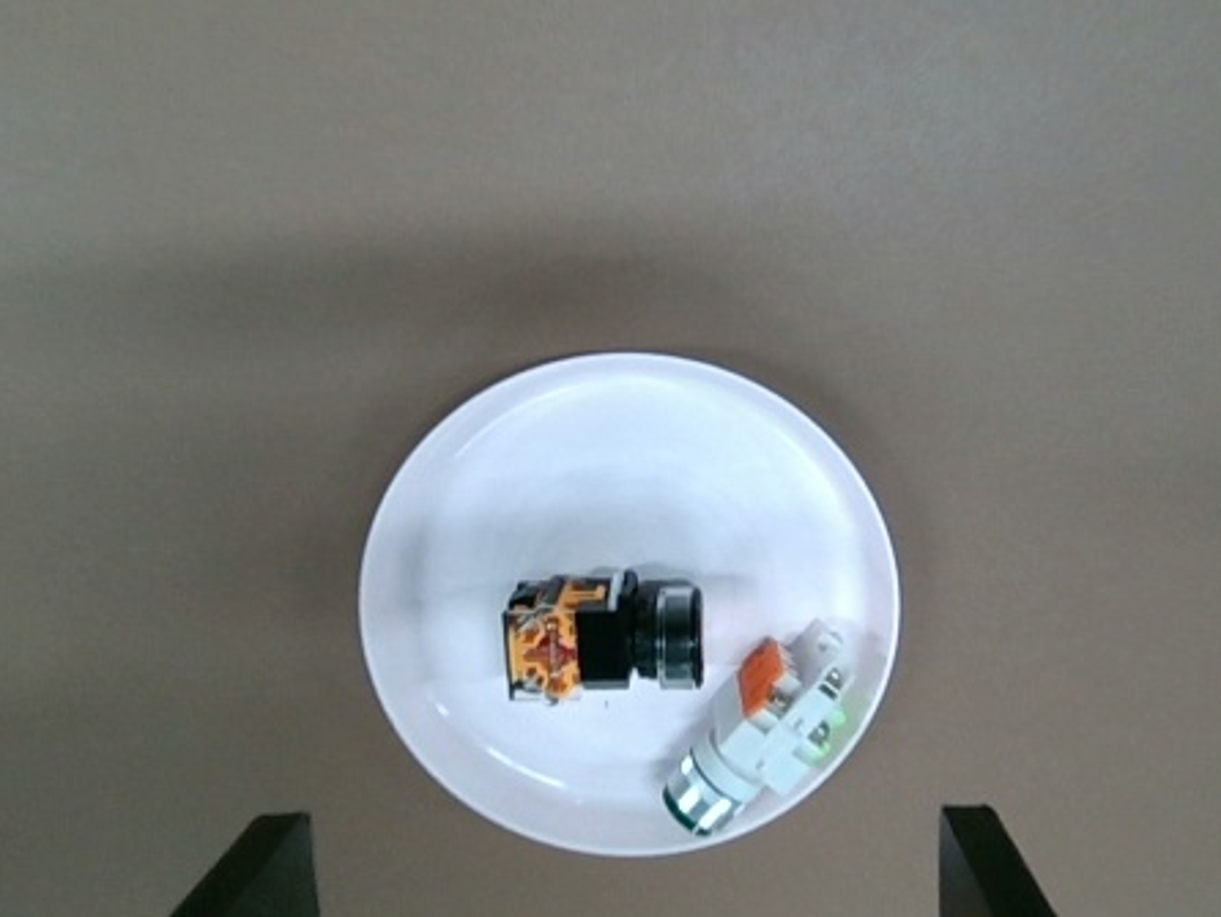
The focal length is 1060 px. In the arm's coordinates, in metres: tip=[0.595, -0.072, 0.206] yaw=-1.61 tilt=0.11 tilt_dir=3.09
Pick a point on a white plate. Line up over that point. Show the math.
White plate: pixel (595, 463)
Spot straight below the gripper: (659, 477)
Offset right in the image ≈ -0.021 m
Offset up in the image ≈ 0.005 m
Image right, in the arm's axes = (cos(yaw), sin(yaw)) = (cos(-1.61), sin(-1.61)) = (-0.039, -0.999)
Image up, in the arm's axes = (-sin(yaw), cos(yaw)) = (0.999, -0.039)
Move = offset right * image right + offset up * image up = -0.021 * (-0.039, -0.999) + 0.005 * (0.999, -0.039) = (0.006, 0.021) m
New position = tip + move = (0.595, -0.072) + (0.006, 0.021) = (0.601, -0.051) m
Distance to move = sqrt(0.006^2 + 0.021^2) = 0.022 m
Lined up before moving (within 0.02 m)? 0.022 >= 0.02, so no
